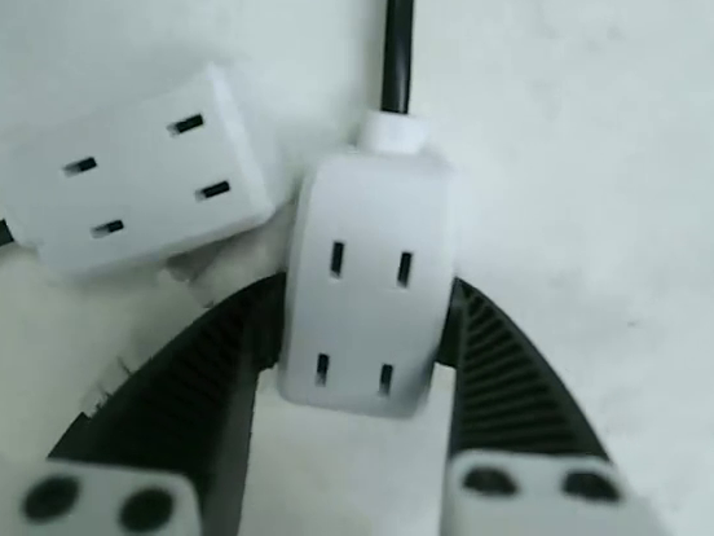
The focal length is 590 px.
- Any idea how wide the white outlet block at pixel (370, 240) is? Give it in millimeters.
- roughly 32 mm
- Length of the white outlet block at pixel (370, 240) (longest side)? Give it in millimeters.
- roughly 60 mm
